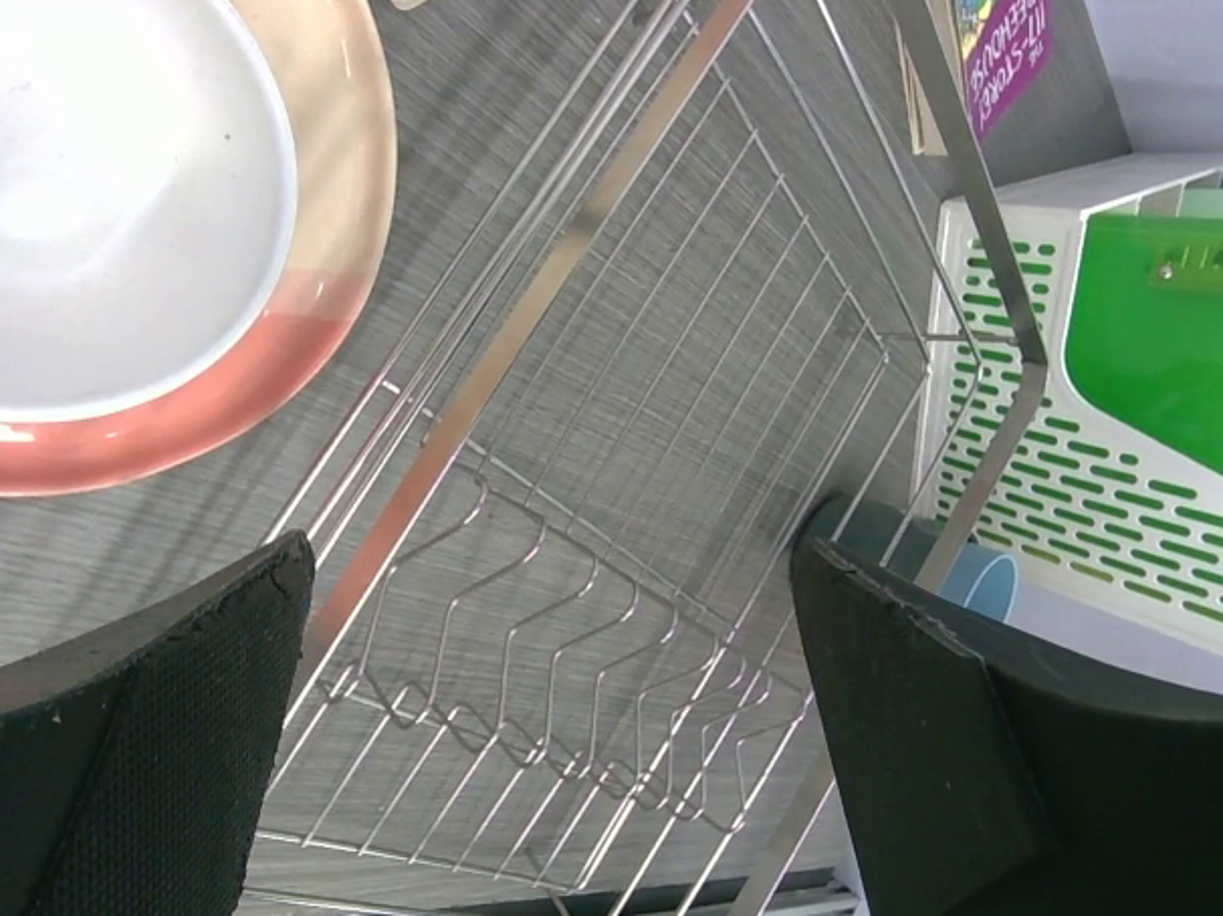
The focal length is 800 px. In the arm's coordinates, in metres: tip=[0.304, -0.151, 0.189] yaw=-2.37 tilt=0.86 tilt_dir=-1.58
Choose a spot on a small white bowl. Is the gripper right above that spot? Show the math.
Small white bowl: pixel (114, 146)
Where the gripper would land: (264, 398)
Gap right in the image: about -0.034 m
Gap up in the image: about 0.079 m
Image right, in the arm's axes = (cos(yaw), sin(yaw)) = (cos(-2.37), sin(-2.37)) = (-0.717, -0.697)
Image up, in the arm's axes = (-sin(yaw), cos(yaw)) = (0.697, -0.717)
Move = gap right * image right + gap up * image up = -0.034 * (-0.717, -0.697) + 0.079 * (0.697, -0.717) = (0.079, -0.033) m
New position = tip + move = (0.304, -0.151) + (0.079, -0.033) = (0.383, -0.184) m
Distance to move = sqrt(0.079^2 + (-0.033)^2) = 0.086 m
Lined up (within 0.02 m)? 0.086 >= 0.02, so no
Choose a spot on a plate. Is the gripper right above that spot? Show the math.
Plate: pixel (309, 21)
Where the gripper would land: (264, 398)
Gap right in the image: about 0.027 m
Gap up in the image: about 0.118 m
Image right, in the arm's axes = (cos(yaw), sin(yaw)) = (cos(-2.37), sin(-2.37)) = (-0.717, -0.697)
Image up, in the arm's axes = (-sin(yaw), cos(yaw)) = (0.697, -0.717)
Move = gap right * image right + gap up * image up = 0.027 * (-0.717, -0.697) + 0.118 * (0.697, -0.717) = (0.063, -0.103) m
New position = tip + move = (0.304, -0.151) + (0.063, -0.103) = (0.367, -0.254) m
Distance to move = sqrt(0.063^2 + (-0.103)^2) = 0.121 m
Lined up (within 0.02 m)? 0.121 >= 0.02, so no
